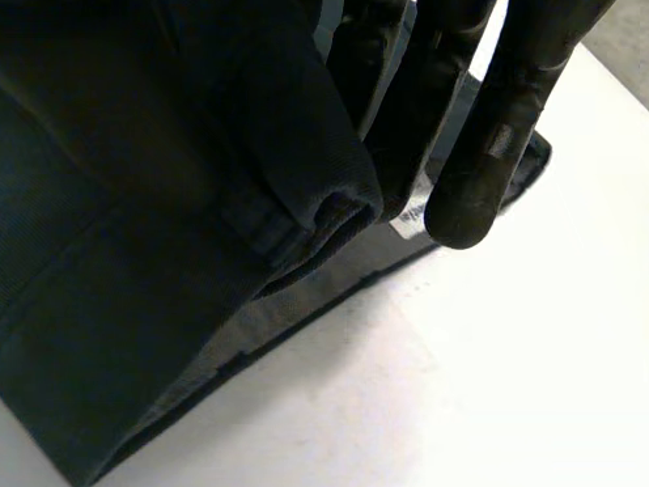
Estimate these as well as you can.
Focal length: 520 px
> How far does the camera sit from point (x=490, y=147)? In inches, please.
4.7 in
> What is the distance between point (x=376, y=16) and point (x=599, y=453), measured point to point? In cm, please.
20.1 cm
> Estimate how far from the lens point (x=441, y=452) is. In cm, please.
18.0 cm
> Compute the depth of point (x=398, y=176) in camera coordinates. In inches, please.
5.3 in
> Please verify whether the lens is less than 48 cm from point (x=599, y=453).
yes
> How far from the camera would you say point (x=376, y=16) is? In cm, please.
13.0 cm
